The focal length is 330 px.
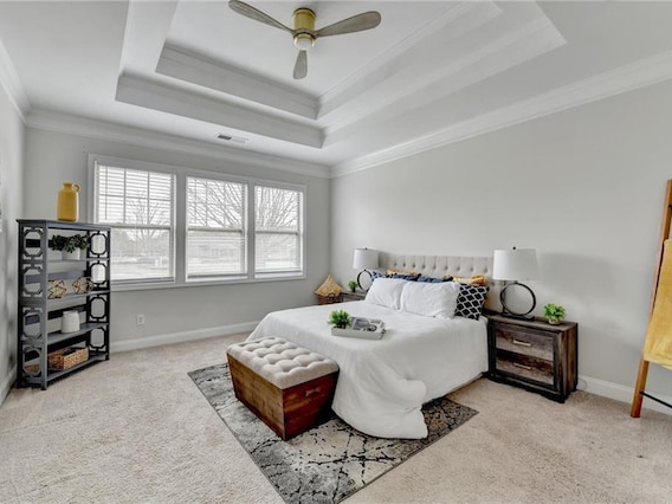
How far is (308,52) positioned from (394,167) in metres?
2.12

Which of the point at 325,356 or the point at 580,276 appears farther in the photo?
the point at 580,276

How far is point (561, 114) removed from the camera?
3109 millimetres

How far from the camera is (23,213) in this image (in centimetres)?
343

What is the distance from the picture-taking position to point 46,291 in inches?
119

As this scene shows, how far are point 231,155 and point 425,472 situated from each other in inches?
175

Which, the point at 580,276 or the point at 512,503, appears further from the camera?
the point at 580,276

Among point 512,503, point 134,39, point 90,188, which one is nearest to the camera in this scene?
point 512,503

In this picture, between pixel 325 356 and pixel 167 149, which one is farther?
pixel 167 149

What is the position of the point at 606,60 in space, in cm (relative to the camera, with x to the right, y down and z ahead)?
(212, -150, 259)

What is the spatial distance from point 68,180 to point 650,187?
5.63m

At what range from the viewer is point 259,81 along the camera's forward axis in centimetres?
362

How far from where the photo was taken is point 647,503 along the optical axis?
5.44 feet

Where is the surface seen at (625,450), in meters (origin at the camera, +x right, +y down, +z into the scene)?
(1.83, 1.25, 2.09)

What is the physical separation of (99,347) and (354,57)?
410 cm

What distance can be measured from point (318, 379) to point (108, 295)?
2824 mm

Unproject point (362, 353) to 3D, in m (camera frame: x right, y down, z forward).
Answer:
(0.19, 0.71, 2.34)

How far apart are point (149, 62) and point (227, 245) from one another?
2519mm

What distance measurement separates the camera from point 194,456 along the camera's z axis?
2041 mm

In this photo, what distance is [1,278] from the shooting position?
2.70 m

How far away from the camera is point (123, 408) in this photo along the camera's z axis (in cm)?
262

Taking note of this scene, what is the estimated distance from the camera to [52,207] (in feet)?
11.9

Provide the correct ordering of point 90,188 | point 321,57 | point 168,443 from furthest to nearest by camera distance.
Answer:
point 90,188
point 321,57
point 168,443
